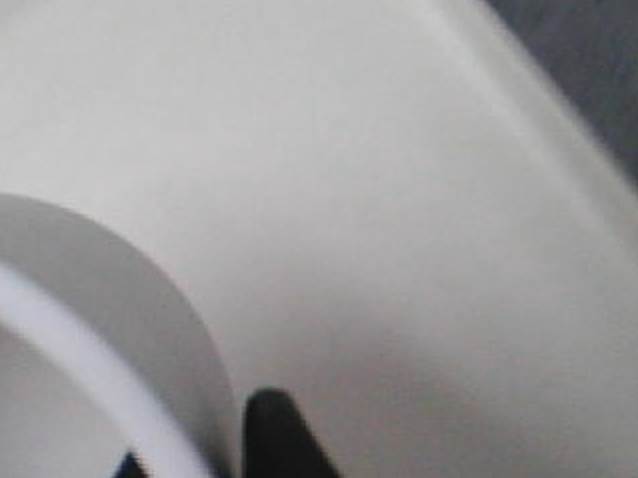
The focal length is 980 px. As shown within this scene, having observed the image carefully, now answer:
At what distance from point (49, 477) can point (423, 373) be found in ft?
0.392

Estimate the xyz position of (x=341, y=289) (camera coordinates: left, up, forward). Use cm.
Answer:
(-0.6, -1.3, 26.9)

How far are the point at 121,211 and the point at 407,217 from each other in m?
0.080

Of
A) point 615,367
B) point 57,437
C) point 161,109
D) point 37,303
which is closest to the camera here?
point 37,303

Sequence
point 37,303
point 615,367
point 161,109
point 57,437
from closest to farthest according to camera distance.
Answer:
point 37,303, point 57,437, point 615,367, point 161,109

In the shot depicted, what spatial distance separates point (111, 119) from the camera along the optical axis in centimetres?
28.2

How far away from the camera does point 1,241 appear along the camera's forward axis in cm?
8.3

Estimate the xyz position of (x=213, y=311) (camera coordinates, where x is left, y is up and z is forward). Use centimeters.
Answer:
(2.9, -2.0, 27.0)

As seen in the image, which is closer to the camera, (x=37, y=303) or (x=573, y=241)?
(x=37, y=303)

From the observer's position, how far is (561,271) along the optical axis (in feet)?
0.872

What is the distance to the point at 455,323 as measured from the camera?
0.265 m

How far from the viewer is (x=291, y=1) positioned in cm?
28.4

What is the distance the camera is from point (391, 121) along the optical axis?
0.905ft

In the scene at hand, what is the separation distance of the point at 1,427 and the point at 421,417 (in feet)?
0.408

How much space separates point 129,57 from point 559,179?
0.126 metres

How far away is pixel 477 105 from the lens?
27.5cm

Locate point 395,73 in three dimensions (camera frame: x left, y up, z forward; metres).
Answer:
(-0.021, 0.047, 0.278)

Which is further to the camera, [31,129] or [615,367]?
[31,129]

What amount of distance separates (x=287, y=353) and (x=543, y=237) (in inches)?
2.92

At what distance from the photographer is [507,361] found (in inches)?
10.35

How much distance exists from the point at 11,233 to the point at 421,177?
0.141 metres

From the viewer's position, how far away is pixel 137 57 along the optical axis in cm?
28.4
